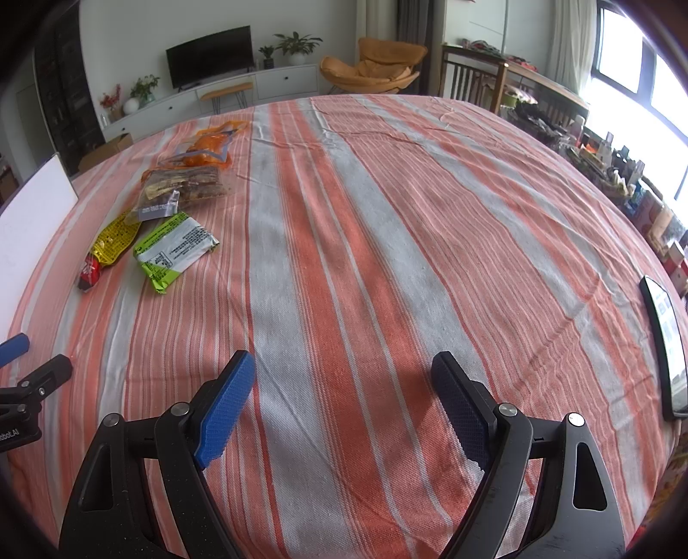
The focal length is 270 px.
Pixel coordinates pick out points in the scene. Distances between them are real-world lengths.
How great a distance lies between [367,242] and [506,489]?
16.0 centimetres

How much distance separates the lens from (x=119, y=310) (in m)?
0.146

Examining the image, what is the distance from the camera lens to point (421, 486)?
9.0 centimetres

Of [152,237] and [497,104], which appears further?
[497,104]

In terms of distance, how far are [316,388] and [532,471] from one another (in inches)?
4.86

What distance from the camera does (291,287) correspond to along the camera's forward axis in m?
0.157

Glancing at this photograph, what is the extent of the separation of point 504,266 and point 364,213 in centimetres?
11.2

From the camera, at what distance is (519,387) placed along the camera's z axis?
113mm

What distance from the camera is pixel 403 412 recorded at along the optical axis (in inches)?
4.42

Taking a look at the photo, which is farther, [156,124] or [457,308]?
[156,124]

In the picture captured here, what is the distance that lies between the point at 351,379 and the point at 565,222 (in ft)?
0.893

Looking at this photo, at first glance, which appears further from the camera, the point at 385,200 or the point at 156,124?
the point at 156,124

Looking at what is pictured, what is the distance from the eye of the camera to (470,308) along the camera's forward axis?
14.5cm

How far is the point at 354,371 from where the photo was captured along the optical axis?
126 millimetres

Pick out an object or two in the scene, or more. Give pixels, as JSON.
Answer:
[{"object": "dark phone", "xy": [664, 340]}]

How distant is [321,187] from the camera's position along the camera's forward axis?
22.2cm

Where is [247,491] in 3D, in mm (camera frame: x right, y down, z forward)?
(-41, 90, 89)

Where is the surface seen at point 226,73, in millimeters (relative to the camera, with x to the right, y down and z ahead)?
(-1181, -2264, 1948)
